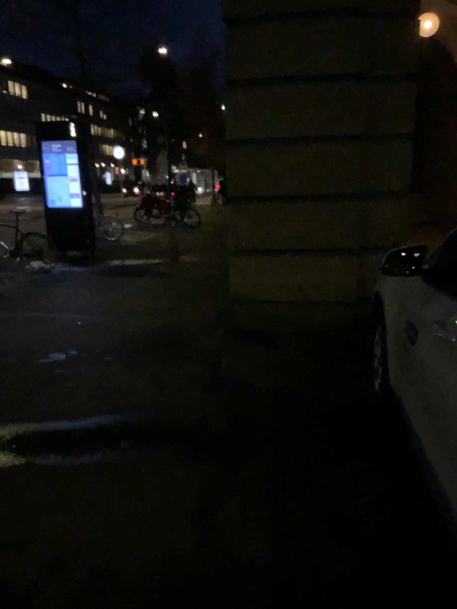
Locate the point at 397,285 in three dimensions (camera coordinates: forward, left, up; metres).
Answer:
(2.50, -0.83, 0.06)

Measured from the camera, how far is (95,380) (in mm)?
3756

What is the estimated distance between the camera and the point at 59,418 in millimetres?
3160

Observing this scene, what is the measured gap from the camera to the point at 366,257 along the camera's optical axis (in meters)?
4.84

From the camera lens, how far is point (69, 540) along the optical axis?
82.4 inches

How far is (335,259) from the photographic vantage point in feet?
16.0

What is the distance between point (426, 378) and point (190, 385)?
2.04 m

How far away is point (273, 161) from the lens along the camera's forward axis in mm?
4707

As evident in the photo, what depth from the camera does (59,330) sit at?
4.88 metres

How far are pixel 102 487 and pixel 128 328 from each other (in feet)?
8.63

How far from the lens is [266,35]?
14.5 ft

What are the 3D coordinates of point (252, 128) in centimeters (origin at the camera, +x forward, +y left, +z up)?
(463, -22, 154)

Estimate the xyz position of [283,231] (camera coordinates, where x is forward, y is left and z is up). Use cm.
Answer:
(486, -53, 64)

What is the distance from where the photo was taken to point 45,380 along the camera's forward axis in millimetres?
3732
